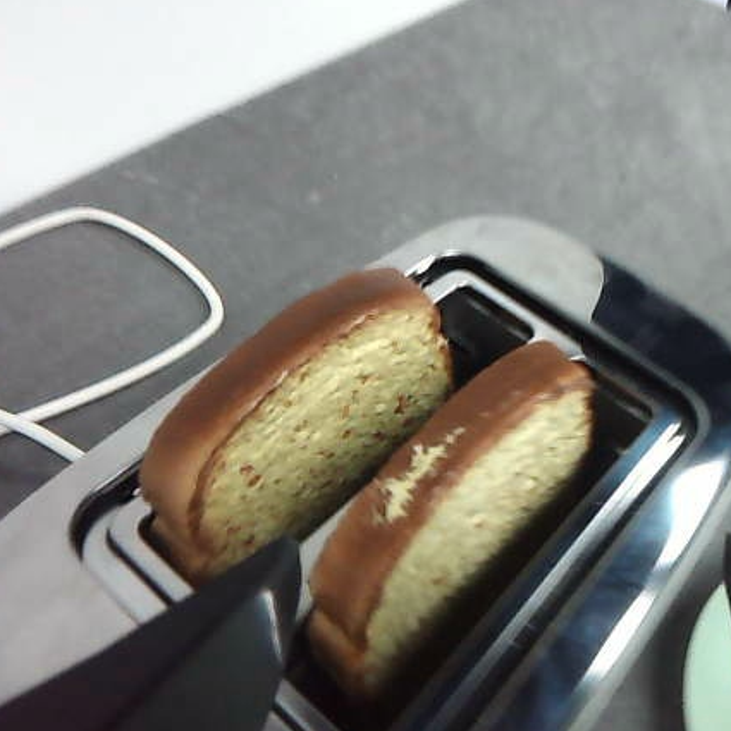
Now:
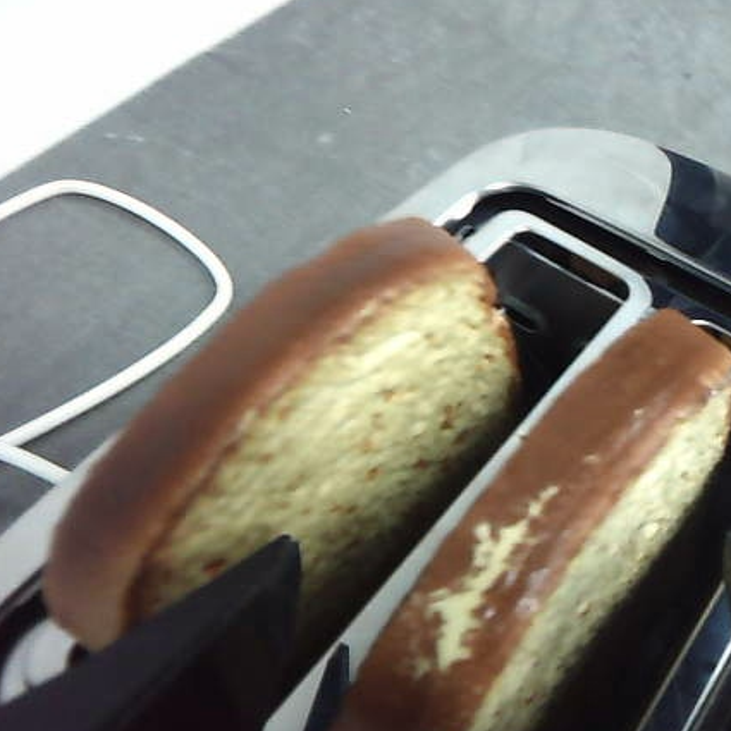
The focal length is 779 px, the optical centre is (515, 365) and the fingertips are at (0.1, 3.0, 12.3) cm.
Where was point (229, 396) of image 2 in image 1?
[273, 360]
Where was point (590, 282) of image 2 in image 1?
[508, 327]
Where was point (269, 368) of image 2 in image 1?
[298, 346]
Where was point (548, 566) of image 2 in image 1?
[454, 470]
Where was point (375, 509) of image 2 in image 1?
[345, 461]
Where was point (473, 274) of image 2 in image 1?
[427, 307]
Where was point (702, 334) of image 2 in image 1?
[565, 357]
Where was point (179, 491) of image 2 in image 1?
[239, 412]
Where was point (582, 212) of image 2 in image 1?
[507, 277]
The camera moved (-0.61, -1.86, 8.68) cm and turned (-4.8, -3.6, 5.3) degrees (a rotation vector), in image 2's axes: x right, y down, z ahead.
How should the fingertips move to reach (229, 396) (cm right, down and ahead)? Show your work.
In image 1: (273, 360)
Lens distortion: small
Corrected for the turn = (273, 360) rotated by (4.8, 3.6, -5.3) degrees = (323, 315)
Shift in x = 323 - 229 = 94 px
Pixels from centre = 323 - 515 = -192 px
Depth = (focal length * move right - pixels from centre * move ahead) / shift = (779 * (-0.61) - (-192) * 8.68) / 94 = (-475.19 - (-1666.56)) / 94 = 1191.37 / 94 = 12.7 cm
Right of the camera = (x - centre x) * depth / focal length = (229 - 515) * 12.7 / 779 = -4.7 cm
Down from the camera = (y - centre y) * depth / focal length = (396 - 365) * 12.7 / 779 = 0.5 cm
From the fingertips = (right, down, depth) - fingertips = (-4.7, 0.5, 12.7) - (0.1, 3.0, 12.3) = (-4.8, -2.5, 0.4) cm
If I closed now, would that point be between the fingertips? no
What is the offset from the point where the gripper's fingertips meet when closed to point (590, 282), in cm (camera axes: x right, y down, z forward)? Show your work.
In image 1: (508, 327)
Lens distortion: small
Corrected for the turn = (508, 327) rotated by (4.8, 3.6, -5.3) degrees = (551, 260)
Shift in x = 551 - 590 = -39 px
Pixels from centre = 551 - 515 = 36 px
Depth = (focal length * move right - pixels from centre * move ahead) / shift = (779 * (-0.61) - 36 * 8.68) / (-39) = (-475.19 - 312.48) / (-39) = -787.67 / (-39) = 20.2 cm
Right of the camera = (x - centre x) * depth / focal length = (590 - 515) * 20.2 / 779 = 1.9 cm
Down from the camera = (y - centre y) * depth / focal length = (282 - 365) * 20.2 / 779 = -2.2 cm
From the fingertips = (right, down, depth) - fingertips = (1.9, -2.2, 20.2) - (0.1, 3.0, 12.3) = (1.8, -5.2, 7.9) cm
If I closed now, would that point be between the fingertips? no
